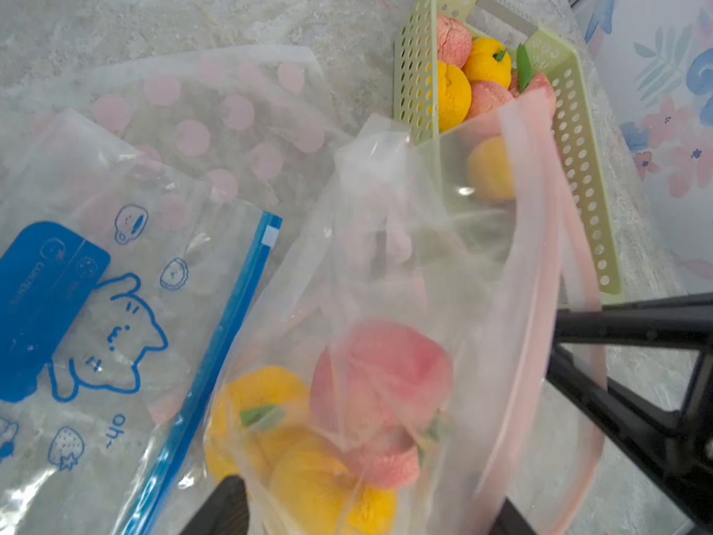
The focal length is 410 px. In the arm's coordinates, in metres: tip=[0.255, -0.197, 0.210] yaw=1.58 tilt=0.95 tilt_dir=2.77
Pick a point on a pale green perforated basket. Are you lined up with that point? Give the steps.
Pale green perforated basket: pixel (415, 49)
Spot straight below the gripper: (217, 454)
Gap right in the image ≈ 0.138 m
Gap up in the image ≈ 0.336 m
Image right, in the arm's axes = (cos(yaw), sin(yaw)) = (cos(1.58), sin(1.58)) = (-0.009, 1.000)
Image up, in the arm's axes = (-sin(yaw), cos(yaw)) = (-1.000, -0.009)
Move = gap right × image right + gap up × image up = 0.138 × (-0.009, 1.000) + 0.336 × (-1.000, -0.009) = (-0.337, 0.135) m
New position = tip + move = (0.255, -0.197) + (-0.337, 0.135) = (-0.082, -0.062) m
Distance to move = √((-0.337)² + 0.135²) = 0.363 m
Lined up (within 0.02 m)? 0.363 ≥ 0.02, so no
